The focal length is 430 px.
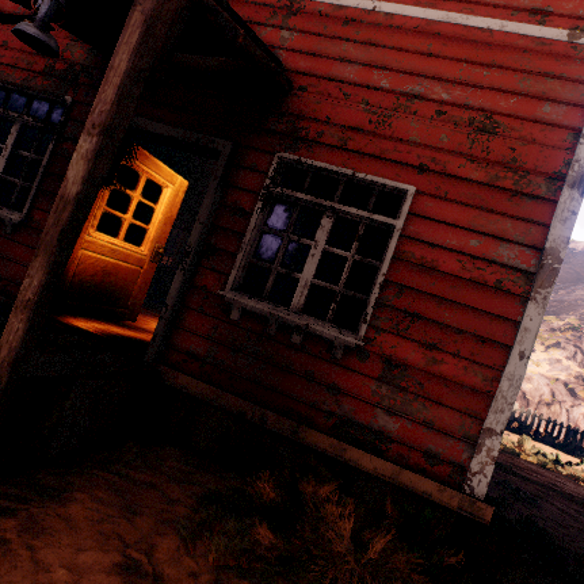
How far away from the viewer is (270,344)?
407 centimetres

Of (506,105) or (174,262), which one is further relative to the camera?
(174,262)

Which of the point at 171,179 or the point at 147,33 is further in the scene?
the point at 171,179

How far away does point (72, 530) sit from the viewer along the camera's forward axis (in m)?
2.60

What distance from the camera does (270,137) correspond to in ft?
14.4

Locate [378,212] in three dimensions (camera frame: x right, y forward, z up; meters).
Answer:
(0.85, 4.12, 0.76)

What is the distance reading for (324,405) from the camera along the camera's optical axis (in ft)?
12.5

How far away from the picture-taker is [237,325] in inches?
165

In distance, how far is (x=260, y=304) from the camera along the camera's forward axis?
411 cm

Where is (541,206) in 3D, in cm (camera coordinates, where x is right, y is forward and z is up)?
(212, 351, 72)

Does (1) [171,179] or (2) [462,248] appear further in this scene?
(1) [171,179]

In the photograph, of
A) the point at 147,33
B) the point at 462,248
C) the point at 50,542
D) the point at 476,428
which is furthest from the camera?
the point at 462,248

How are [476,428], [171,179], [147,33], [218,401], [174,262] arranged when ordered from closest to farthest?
[147,33] < [476,428] < [218,401] < [171,179] < [174,262]

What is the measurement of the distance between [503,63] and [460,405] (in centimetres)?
306

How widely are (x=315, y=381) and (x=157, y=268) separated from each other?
342 inches

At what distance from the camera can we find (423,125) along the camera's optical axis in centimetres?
392

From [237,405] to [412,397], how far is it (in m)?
1.56

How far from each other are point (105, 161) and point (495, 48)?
137 inches

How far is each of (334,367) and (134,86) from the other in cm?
258

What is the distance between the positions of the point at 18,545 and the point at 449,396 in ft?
9.82

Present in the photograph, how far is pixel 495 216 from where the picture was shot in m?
3.62

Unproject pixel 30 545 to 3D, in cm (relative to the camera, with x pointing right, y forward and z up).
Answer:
(-136, 238, -133)

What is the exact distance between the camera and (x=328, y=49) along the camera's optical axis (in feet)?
14.2
